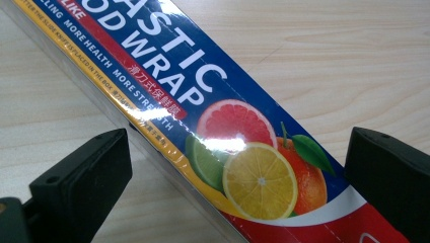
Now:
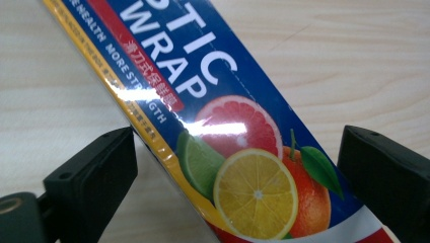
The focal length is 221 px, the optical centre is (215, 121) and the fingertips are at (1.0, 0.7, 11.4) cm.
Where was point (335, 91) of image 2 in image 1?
[310, 105]
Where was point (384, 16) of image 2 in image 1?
[348, 34]
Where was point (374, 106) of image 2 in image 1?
[349, 117]
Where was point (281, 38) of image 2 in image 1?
[256, 61]
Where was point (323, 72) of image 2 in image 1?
[297, 89]
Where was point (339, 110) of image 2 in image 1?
[316, 123]
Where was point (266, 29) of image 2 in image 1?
[240, 54]
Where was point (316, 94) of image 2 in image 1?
[294, 110]
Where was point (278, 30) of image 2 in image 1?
[252, 54]
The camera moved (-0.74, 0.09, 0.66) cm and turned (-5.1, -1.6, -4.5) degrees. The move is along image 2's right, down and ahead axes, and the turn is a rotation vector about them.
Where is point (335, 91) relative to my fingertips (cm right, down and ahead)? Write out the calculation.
Match in image 1: (310, 105)
Lens distortion: small
With the camera's turn undone = (310, 105) rotated by (5.1, 1.6, 4.5) degrees = (320, 93)
Shift in x = 320 − 335 = -15 px
Pixels from centre = 320 − 215 = 105 px
Depth = (focal length × move right − pixels from centre × move ahead) / shift = (221 × (-0.74) − 105 × 0.66) / (-15) = (-163.54 − 69.3) / (-15) = -232.84 / (-15) = 15.5 cm
Right of the camera = (x − centre x) × depth / focal length = (335 − 215) × 15.5 / 221 = 8.4 cm
Down from the camera = (y − centre y) × depth / focal length = (91 − 121) × 15.5 / 221 = -2.1 cm
From the fingertips = (right, down, depth) − fingertips = (8.4, -2.1, 15.5) − (1.0, 0.7, 11.4) = (7.4, -2.8, 4.1) cm
Between the fingers? no
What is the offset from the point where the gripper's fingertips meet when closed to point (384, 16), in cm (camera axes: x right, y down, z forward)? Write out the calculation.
Match in image 1: (348, 34)
Lens distortion: small, but the parallax is too slight for a reliable depth
Depth ≈ 18.9 cm
Right of the camera ≈ 14.7 cm
Down from the camera ≈ -9.1 cm
From the fingertips = (right, down, depth) − fingertips = (14.7, -9.1, 18.9) − (1.0, 0.7, 11.4) = (13.7, -9.8, 7.5) cm
Between the fingers? no
